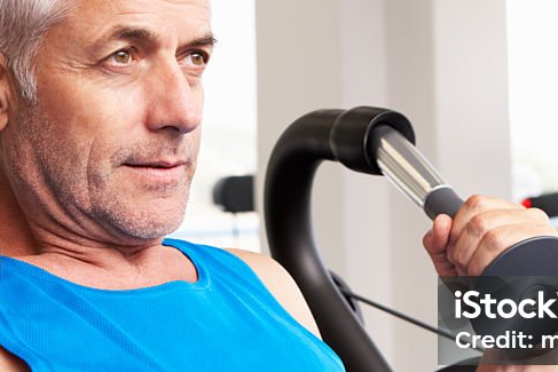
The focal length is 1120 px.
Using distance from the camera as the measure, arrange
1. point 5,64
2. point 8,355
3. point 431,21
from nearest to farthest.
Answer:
1. point 8,355
2. point 5,64
3. point 431,21

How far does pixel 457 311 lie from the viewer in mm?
1144

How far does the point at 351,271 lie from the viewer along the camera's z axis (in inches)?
130

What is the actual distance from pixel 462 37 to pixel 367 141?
6.98 ft

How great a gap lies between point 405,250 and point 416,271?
8 cm

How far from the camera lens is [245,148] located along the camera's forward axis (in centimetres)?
600

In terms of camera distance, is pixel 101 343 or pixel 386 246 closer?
pixel 101 343

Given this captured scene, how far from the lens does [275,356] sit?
110 cm

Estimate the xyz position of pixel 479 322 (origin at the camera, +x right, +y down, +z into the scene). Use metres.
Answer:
(0.20, 0.13, 1.10)

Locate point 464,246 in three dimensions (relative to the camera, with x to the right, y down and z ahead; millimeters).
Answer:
(176, 58, 1050)

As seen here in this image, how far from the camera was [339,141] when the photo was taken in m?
1.32

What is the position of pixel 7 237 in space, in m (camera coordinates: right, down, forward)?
(-0.28, 0.05, 1.16)

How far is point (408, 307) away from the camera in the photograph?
132 inches

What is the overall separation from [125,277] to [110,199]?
0.30 ft

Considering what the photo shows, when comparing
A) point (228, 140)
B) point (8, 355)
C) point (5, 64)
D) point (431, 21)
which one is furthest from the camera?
point (228, 140)

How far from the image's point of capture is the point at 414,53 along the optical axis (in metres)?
3.32

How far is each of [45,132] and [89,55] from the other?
0.29 feet

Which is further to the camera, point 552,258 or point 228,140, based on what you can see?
point 228,140

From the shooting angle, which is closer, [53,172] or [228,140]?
[53,172]

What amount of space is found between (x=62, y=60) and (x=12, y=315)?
10.3 inches

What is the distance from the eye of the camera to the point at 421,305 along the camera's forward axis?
333 cm

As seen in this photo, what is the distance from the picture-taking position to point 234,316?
1132 millimetres

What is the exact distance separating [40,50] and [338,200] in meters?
2.20
